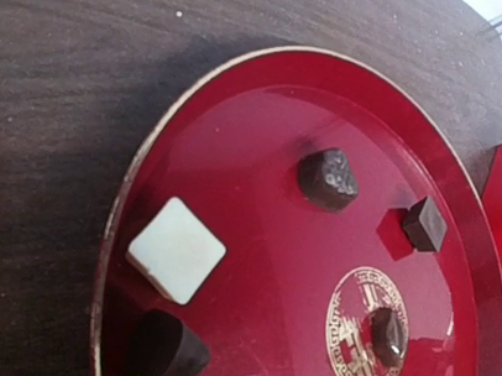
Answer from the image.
**Question:** If this photo were rotated 90 degrees clockwise, would the white cube seen at (174, 252) end up below or above the chocolate seen at (327, 181)?
**Answer:** above

**Question:** Splitting the image with a vertical line between the chocolate seen at (327, 181) and the white cube seen at (174, 252), is the chocolate seen at (327, 181) in the left or right part?
**Answer:** right

